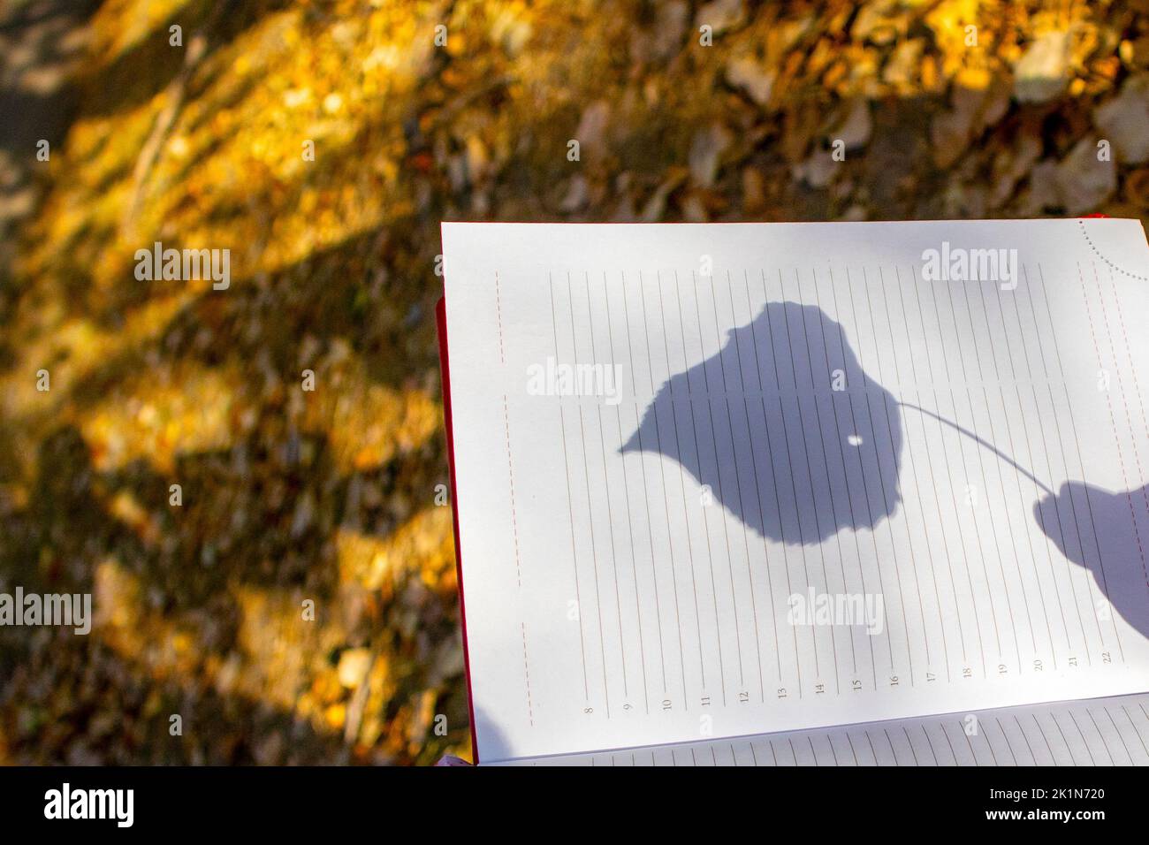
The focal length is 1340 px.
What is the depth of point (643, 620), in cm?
32.6
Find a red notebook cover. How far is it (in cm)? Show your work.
Location: (455, 508)
Endpoints: (441, 298), (475, 760)
Size in pixels = sqrt((475 - 441)^2 + (760 - 298)^2) = 463 px
Actual size ≈ 12.0 cm
Depth = focal length * actual size / size in pixels = 1340 * 12.0 / 463 = 34.7 cm
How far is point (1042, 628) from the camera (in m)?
0.331
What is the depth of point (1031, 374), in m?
0.347
